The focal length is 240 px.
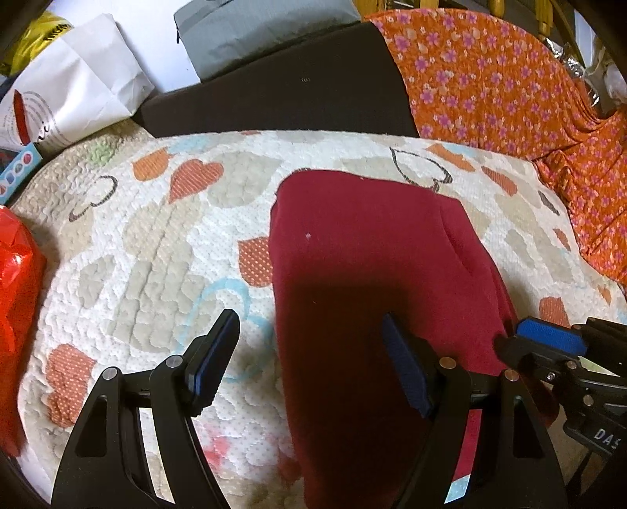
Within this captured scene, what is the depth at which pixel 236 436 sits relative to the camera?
0.129 m

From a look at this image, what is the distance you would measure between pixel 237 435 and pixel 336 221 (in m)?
0.172

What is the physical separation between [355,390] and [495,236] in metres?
0.286

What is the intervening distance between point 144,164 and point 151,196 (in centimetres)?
11.1

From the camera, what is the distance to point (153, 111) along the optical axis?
384mm

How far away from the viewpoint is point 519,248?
25.1cm

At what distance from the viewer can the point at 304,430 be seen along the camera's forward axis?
106mm

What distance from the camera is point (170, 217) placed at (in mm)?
260

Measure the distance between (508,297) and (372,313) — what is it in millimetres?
119

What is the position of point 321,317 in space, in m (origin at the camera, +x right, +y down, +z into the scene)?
(0.007, 0.034, 0.137)

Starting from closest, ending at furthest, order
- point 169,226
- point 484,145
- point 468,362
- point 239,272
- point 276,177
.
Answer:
point 468,362
point 239,272
point 169,226
point 276,177
point 484,145

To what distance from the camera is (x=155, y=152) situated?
353 mm

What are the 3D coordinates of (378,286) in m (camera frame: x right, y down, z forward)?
(0.042, 0.017, 0.145)

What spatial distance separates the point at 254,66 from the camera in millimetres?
349

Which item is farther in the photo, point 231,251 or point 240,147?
point 240,147

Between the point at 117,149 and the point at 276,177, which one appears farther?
the point at 117,149

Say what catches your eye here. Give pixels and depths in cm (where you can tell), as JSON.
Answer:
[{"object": "heart-patterned quilt", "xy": [156, 255], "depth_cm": 22.6}, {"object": "dark cushion", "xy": [294, 98], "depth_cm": 39.4}, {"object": "dark red garment", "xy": [372, 255], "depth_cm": 15.8}, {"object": "grey box", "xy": [255, 31]}]

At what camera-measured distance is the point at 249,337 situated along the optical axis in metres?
0.182
